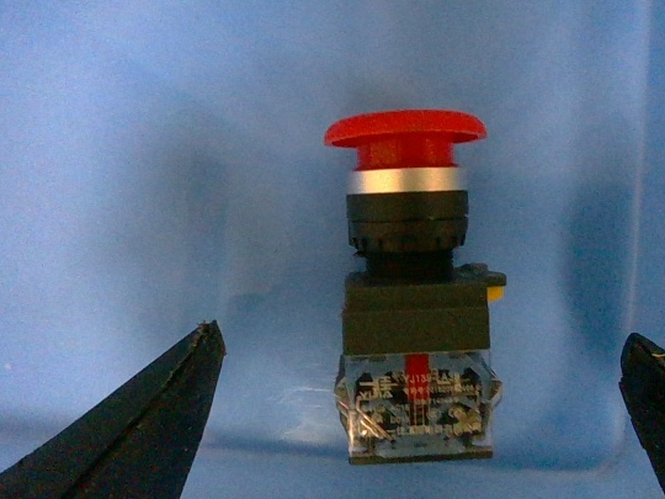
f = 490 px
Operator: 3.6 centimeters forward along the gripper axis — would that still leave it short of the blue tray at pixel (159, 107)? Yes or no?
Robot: Yes.
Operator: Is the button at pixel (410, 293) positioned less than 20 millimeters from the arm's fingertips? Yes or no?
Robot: Yes.
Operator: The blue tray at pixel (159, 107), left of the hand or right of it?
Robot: Left.
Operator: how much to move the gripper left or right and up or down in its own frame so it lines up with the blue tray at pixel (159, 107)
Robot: Left by 6.9 centimeters, then up by 2.8 centimeters.
